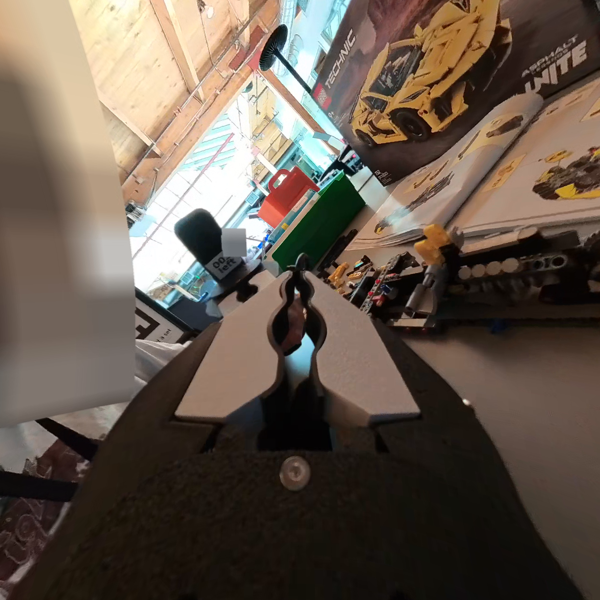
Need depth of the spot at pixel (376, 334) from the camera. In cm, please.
Close to 9.0 centimeters.
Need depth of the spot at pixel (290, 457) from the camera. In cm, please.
Close to 5.2 centimeters.
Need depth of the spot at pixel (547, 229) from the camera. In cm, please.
Close to 17.9 centimeters.
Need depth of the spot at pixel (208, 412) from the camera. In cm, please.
Close to 6.5 centimeters.
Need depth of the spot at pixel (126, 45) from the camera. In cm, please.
Close to 299.9 centimeters.
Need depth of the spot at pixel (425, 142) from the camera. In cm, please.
Close to 44.1 centimeters.
